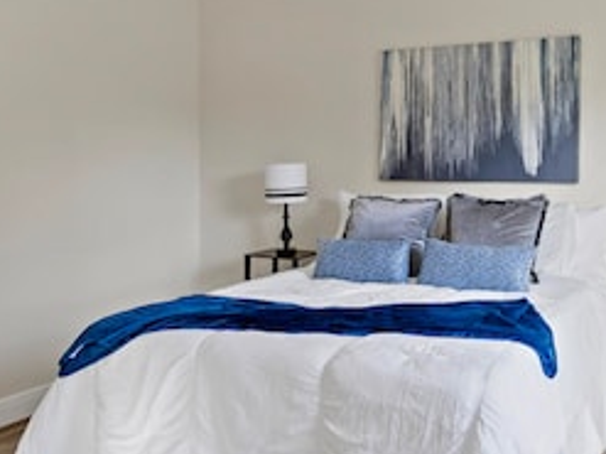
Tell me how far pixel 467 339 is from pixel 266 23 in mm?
3095

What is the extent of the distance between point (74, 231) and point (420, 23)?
234 cm

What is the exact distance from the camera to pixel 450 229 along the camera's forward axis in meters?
3.47

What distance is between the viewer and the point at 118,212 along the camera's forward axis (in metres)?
4.59

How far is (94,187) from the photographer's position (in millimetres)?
4441

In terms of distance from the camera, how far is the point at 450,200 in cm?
361

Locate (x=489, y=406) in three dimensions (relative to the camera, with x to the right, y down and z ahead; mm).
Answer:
(514, 485, 1842)

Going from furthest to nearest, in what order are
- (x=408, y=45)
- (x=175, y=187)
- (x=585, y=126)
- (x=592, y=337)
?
(x=175, y=187)
(x=408, y=45)
(x=585, y=126)
(x=592, y=337)

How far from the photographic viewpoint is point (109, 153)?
14.8 feet

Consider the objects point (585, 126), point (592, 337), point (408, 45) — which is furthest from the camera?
point (408, 45)

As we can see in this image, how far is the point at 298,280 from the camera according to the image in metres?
3.50

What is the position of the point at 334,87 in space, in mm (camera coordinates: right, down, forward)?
(229, -891, 4389)

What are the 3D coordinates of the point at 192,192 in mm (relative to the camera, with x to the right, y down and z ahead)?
(-715, -252, 5070)

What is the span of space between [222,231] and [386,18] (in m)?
1.88

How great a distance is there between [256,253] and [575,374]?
2.37 m

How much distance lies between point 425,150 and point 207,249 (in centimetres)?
185

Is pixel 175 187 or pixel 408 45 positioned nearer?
pixel 408 45

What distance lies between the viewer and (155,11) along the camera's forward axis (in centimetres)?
474

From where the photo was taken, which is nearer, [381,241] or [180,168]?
[381,241]

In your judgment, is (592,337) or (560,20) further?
(560,20)

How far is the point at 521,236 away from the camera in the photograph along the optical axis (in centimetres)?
321

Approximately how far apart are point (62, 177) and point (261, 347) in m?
2.38

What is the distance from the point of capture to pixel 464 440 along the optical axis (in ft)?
6.09
